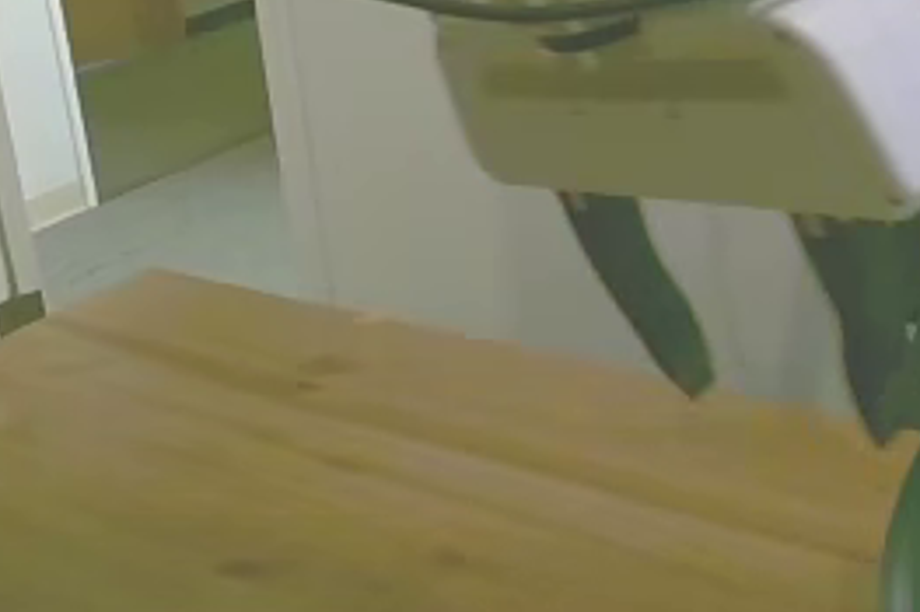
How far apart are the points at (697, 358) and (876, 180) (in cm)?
16.5
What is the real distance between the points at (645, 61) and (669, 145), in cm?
2.9
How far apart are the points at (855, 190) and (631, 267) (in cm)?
12.9
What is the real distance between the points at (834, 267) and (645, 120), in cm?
7.4
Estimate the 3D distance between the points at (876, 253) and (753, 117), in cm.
6.6
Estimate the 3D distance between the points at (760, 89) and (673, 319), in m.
0.148
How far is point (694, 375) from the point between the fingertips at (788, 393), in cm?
4.1
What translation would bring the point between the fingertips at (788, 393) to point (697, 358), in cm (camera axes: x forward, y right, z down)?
3.2, -2.5, -0.7
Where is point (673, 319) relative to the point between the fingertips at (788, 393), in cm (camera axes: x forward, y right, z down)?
2.5, -3.6, -2.3
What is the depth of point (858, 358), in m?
0.438
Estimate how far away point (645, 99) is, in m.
0.441
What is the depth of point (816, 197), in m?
0.414
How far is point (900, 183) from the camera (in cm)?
37.7
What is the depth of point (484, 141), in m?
0.528
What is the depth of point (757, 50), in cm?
39.5
